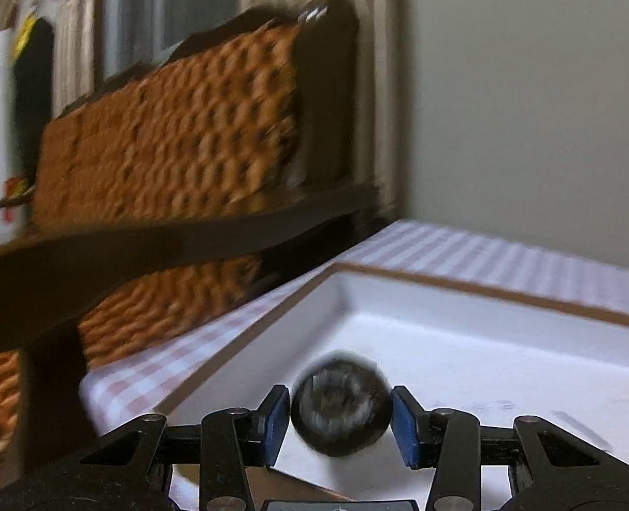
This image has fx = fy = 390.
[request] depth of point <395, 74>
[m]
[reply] Approximately 0.610 metres.
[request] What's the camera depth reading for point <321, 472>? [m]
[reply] Depth: 0.173 metres.
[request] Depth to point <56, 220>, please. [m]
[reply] Around 1.176 metres.
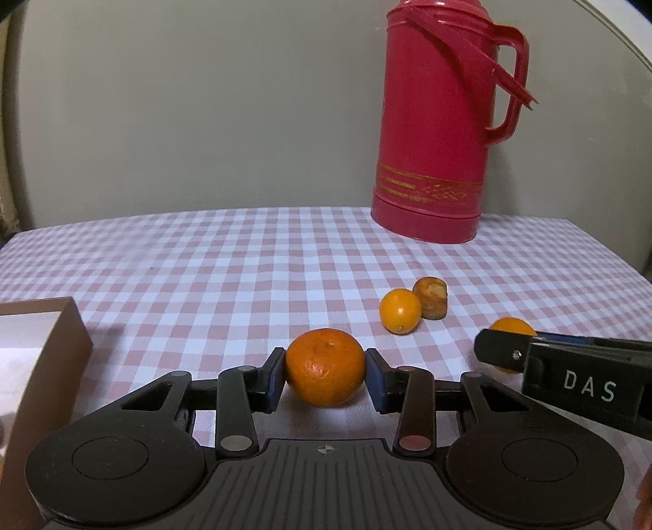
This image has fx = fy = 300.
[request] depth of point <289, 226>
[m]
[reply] Approximately 0.368 metres.
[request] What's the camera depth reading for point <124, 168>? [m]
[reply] Depth: 0.396 metres.
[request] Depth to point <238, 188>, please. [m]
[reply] Around 0.440 metres.
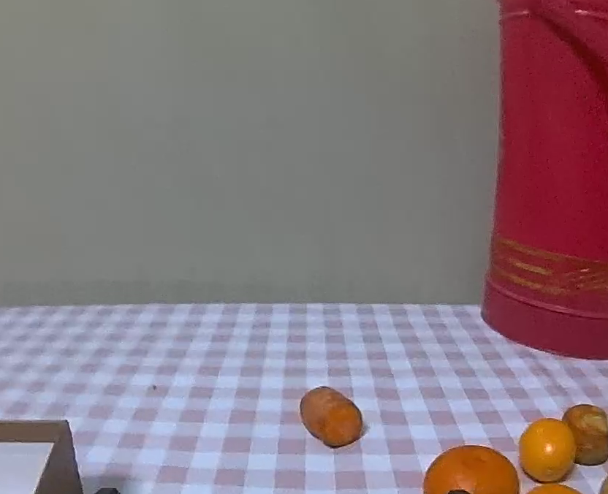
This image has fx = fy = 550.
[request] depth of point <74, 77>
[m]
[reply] Approximately 0.495 metres.
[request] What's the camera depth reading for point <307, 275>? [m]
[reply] Depth: 0.529 metres.
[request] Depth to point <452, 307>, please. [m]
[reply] Around 0.493 metres.
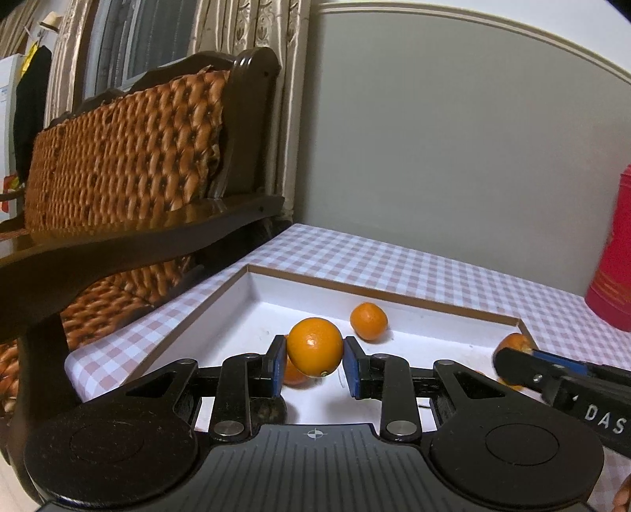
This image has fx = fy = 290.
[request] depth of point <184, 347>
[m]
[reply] Approximately 0.224 metres.
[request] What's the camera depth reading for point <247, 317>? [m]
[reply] Depth: 0.317 metres.
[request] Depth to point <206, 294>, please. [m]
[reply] Around 0.351 metres.
